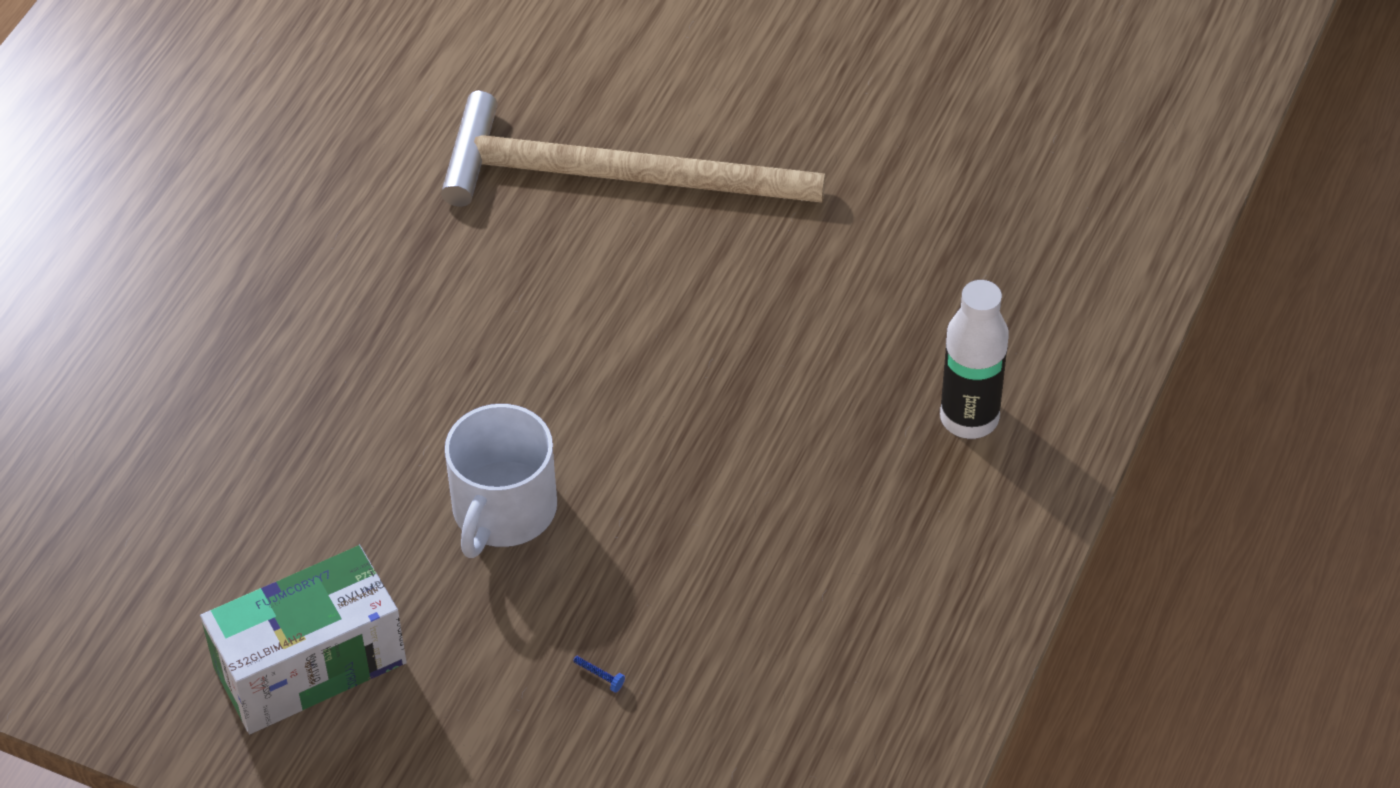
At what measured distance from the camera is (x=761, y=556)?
2.330 meters

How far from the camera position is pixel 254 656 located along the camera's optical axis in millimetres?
2191

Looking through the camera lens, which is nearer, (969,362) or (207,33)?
(969,362)

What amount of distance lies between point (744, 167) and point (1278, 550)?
0.973 metres

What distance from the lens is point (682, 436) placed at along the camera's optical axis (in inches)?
94.57

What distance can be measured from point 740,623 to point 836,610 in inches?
2.93

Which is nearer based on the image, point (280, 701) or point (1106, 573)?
point (280, 701)

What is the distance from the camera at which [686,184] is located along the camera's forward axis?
2.550 metres

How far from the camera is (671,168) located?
8.353 ft

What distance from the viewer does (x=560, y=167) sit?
8.396 feet

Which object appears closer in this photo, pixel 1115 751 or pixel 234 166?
pixel 234 166

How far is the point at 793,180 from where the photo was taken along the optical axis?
2.535 meters

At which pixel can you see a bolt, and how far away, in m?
[602, 674], 2.254 m

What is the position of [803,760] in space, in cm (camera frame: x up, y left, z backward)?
(-27.0, -7.6, -221.8)

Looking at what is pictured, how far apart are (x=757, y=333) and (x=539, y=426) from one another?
0.235 m

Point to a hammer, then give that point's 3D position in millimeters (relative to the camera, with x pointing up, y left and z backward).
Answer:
[606,163], at (196, 79, -2552)

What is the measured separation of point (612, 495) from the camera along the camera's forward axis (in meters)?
2.367

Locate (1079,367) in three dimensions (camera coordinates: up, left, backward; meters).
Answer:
(0.022, -0.308, -2.440)

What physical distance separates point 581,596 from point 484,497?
0.354 feet
